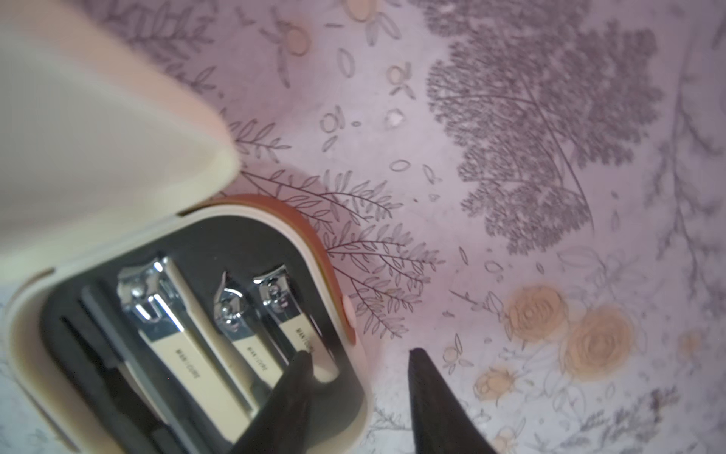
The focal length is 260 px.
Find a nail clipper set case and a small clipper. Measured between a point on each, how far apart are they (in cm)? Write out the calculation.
Nail clipper set case: at (170, 303), depth ≈ 9.1 cm
Small clipper: at (291, 319), depth ≈ 9.8 cm
Gap across the image ≈ 4.2 cm
Depth gap = 9.8 - 9.1 = 0.7 cm
Total distance = sqrt(gap across the image^2 + depth gap^2) = sqrt(4.2^2 + 0.7^2) = 4.3 cm
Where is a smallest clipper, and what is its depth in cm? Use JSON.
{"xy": [235, 319], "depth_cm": 9.5}
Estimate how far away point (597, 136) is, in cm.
10.4
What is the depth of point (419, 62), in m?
0.091
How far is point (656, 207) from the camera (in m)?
0.113
